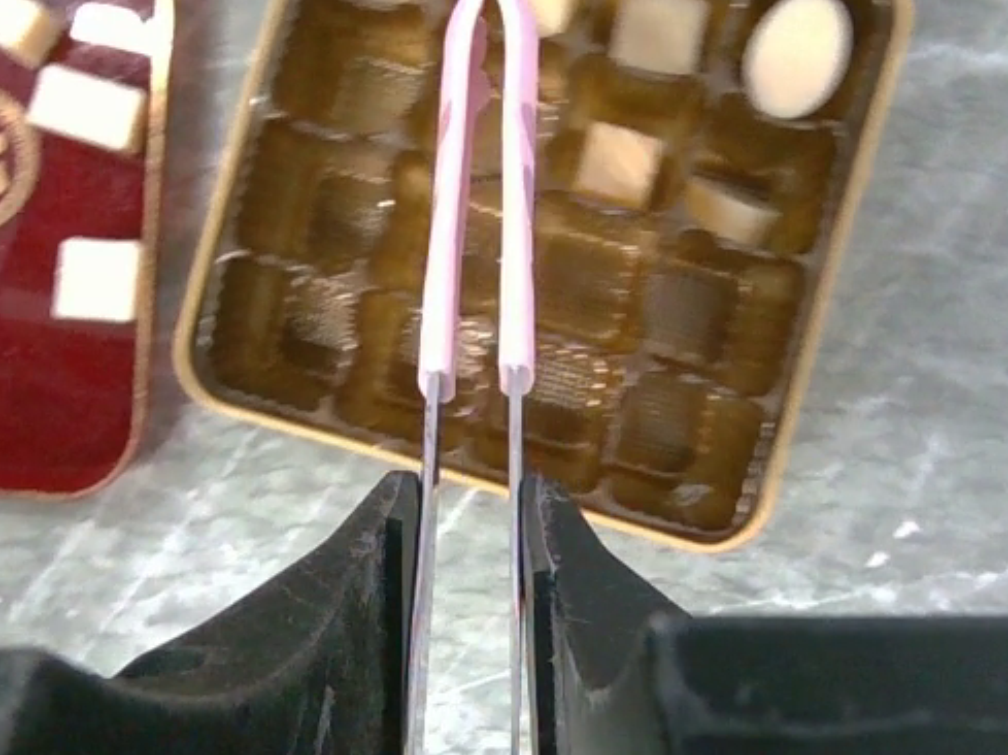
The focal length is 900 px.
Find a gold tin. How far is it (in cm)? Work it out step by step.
Pixel: (679, 314)
Edges: (244, 97), (835, 266)
Apparent span = √((835 − 244)² + (266 − 97)²) = 615 px
Actual span ≈ 18.0 cm
Distance from the camera = focal length × actual span / apparent span = 900 × 18.0 / 615 = 26.3 cm
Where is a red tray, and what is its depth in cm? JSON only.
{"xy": [5, 409], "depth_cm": 32.6}
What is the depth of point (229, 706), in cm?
4.2
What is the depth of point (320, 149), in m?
0.30
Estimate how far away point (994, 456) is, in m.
0.31
